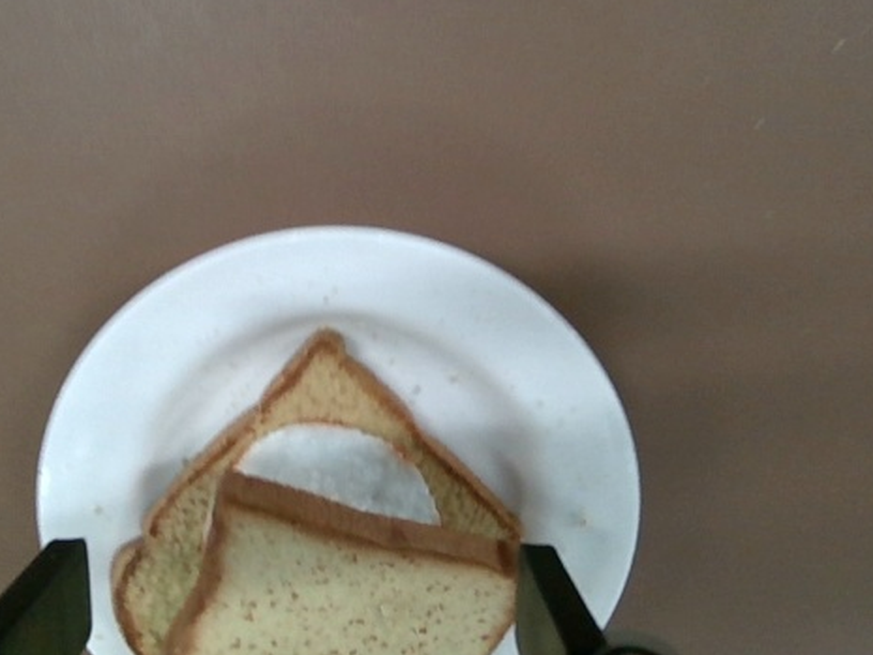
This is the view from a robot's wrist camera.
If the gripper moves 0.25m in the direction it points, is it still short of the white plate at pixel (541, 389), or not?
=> no
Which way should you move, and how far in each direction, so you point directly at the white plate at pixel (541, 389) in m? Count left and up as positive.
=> [-0.080, 0.013]
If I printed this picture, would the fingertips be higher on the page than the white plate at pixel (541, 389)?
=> no
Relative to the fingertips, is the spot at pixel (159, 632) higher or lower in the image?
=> lower
